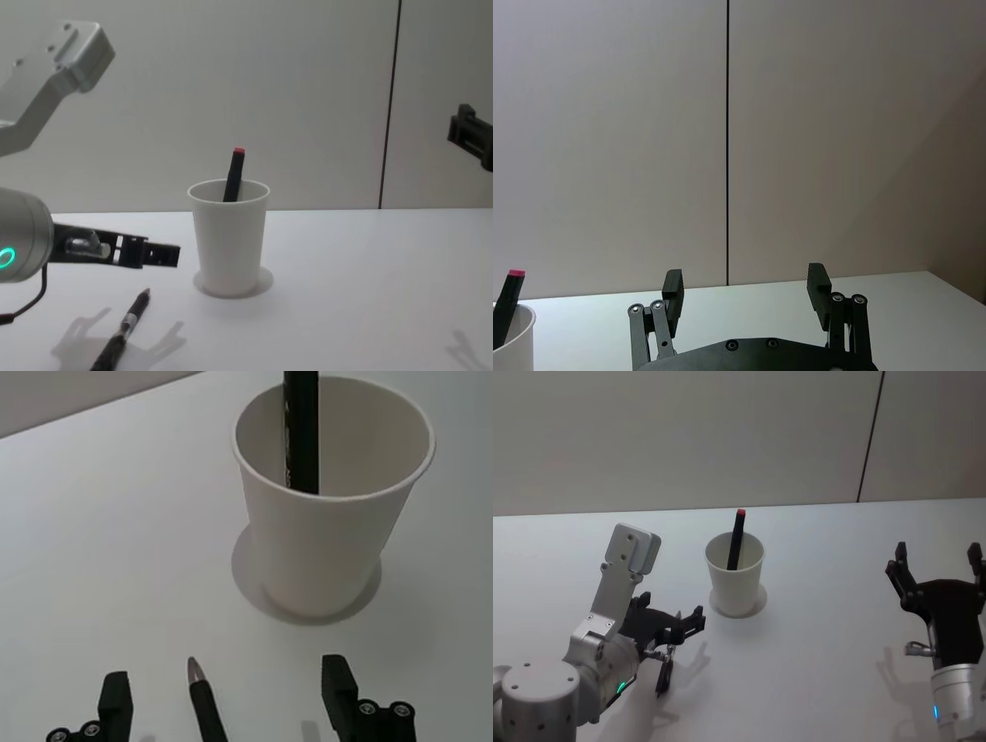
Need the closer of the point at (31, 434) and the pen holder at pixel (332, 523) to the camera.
The pen holder at pixel (332, 523).
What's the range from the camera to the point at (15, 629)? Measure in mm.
272 mm.
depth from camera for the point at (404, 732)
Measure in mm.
157 mm.
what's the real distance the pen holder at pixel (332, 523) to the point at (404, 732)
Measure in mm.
83 mm.
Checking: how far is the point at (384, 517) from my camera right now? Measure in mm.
206 mm.
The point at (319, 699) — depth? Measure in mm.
251 mm.
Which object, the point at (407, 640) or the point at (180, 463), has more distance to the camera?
The point at (180, 463).
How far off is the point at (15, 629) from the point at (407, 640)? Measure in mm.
225 mm.
